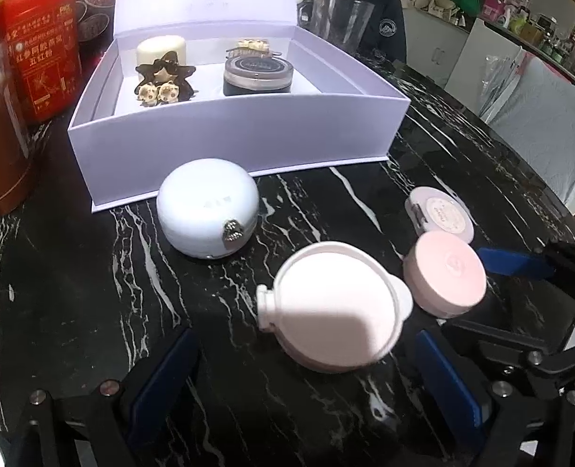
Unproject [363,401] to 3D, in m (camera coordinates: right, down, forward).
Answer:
(0.033, 0.075, 0.110)

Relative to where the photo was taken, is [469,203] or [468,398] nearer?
[468,398]

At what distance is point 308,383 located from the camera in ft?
0.372

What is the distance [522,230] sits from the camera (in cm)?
21.0

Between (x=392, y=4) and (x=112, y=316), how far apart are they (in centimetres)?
83.7

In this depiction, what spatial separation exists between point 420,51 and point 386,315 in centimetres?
268.5

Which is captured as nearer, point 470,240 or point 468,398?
point 468,398

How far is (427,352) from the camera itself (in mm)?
91

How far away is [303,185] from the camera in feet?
0.627

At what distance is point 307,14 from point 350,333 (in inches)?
18.64

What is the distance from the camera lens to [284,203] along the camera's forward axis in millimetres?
178

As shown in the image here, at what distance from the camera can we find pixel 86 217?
0.148 m

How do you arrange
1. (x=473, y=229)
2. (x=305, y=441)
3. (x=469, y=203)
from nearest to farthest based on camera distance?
1. (x=305, y=441)
2. (x=473, y=229)
3. (x=469, y=203)

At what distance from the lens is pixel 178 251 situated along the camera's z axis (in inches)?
5.72

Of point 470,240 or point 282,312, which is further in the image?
point 470,240

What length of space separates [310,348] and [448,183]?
0.204 meters

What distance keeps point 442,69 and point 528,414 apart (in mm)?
2564

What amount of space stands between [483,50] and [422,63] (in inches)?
33.85

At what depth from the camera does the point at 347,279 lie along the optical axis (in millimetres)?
127

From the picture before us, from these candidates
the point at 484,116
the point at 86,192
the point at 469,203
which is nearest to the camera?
the point at 86,192

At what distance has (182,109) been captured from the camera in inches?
5.17

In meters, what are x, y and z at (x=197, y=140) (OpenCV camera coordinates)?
(-0.051, -0.052, 0.150)

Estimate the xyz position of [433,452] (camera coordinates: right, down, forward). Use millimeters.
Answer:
(67, 104, 94)
